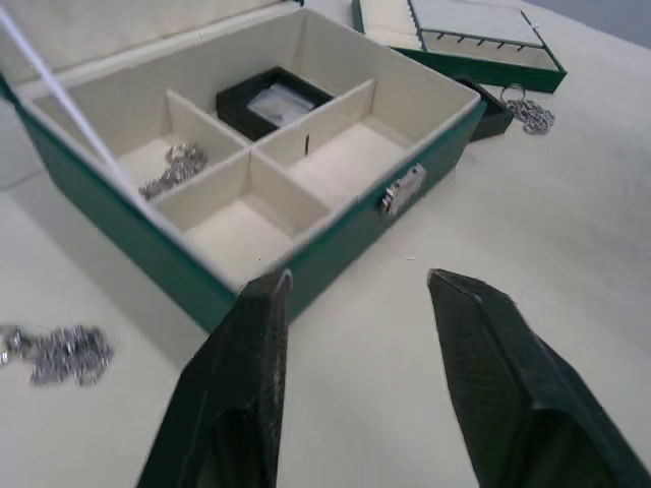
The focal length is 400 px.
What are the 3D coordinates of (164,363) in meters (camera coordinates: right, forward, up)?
(-0.075, 0.186, -0.056)

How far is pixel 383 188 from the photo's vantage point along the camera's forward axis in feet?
0.664

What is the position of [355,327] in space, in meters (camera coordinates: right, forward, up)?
(0.017, 0.213, -0.045)

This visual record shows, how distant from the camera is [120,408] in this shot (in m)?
0.171

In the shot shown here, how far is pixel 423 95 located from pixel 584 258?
0.160 meters

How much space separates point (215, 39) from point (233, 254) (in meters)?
0.149

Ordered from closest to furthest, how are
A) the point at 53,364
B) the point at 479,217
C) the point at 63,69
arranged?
1. the point at 53,364
2. the point at 63,69
3. the point at 479,217

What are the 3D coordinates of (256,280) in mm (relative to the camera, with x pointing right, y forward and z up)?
(-15, 87, -8)

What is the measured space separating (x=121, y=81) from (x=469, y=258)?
0.237 meters

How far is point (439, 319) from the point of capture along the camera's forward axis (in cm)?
9.2

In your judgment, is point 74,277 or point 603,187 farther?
point 603,187

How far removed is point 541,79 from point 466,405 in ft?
1.395

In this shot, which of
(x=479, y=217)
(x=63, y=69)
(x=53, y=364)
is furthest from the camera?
(x=479, y=217)

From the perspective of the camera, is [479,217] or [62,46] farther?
[479,217]

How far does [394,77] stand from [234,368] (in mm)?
282

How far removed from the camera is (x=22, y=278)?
201 millimetres

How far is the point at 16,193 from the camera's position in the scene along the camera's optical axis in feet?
0.763

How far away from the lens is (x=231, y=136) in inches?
9.39

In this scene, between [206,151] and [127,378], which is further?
[206,151]

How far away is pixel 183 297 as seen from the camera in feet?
0.616

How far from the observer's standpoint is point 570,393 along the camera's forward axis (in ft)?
0.190

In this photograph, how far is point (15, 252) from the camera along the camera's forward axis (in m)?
0.209

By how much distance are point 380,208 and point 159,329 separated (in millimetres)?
127
